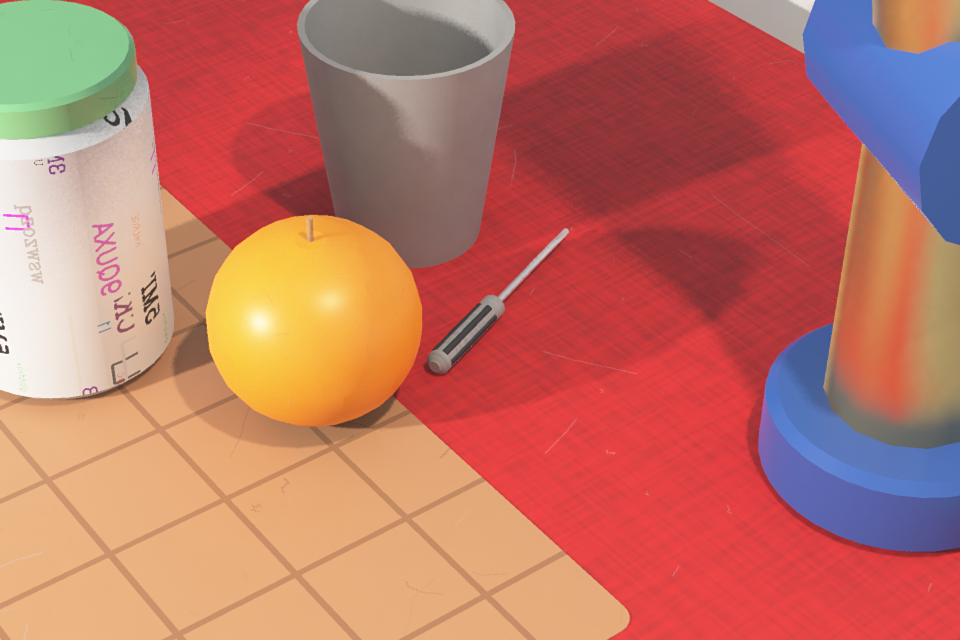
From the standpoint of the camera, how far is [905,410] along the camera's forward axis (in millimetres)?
692

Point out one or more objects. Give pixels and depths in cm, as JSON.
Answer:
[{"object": "screwdriver", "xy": [479, 320], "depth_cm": 79.9}]

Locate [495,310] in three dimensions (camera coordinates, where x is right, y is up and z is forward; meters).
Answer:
(0.006, 0.004, 0.807)

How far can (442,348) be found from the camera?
0.78 metres

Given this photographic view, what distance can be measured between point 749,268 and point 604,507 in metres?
0.17

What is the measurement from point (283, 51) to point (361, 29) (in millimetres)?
153

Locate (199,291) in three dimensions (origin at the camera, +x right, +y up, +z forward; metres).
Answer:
(-0.120, 0.012, 0.828)

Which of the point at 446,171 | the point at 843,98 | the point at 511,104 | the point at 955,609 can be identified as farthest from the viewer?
the point at 511,104

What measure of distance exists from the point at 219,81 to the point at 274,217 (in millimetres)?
123

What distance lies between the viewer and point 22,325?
740 mm

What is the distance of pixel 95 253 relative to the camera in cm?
72.8

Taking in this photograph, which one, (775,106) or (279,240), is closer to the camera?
(279,240)

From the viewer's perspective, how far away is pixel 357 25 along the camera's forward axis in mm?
842

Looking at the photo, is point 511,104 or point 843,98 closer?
point 843,98

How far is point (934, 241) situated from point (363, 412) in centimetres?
22.7

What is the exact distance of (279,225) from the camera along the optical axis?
739mm

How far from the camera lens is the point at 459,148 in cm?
80.3

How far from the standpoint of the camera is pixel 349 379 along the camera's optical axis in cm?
71.9
